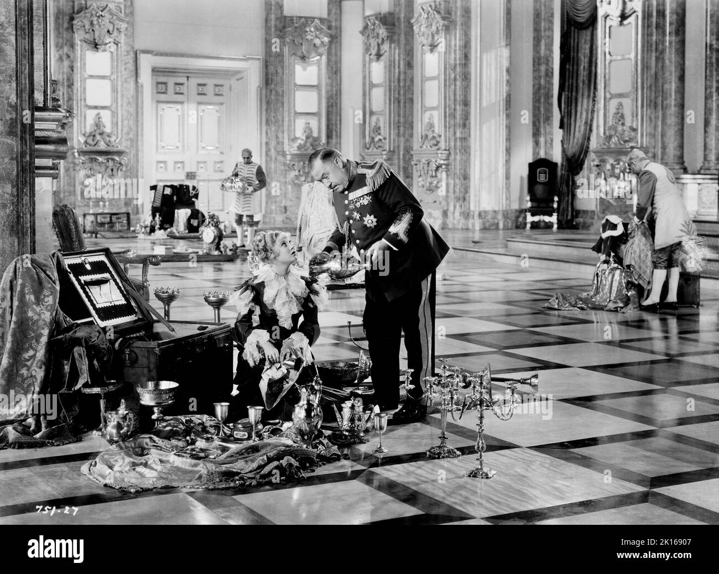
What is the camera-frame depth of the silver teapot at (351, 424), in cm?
459.0
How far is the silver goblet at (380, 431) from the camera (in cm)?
423.4
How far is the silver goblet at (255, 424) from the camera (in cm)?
429.7
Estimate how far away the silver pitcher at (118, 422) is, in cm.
426.2
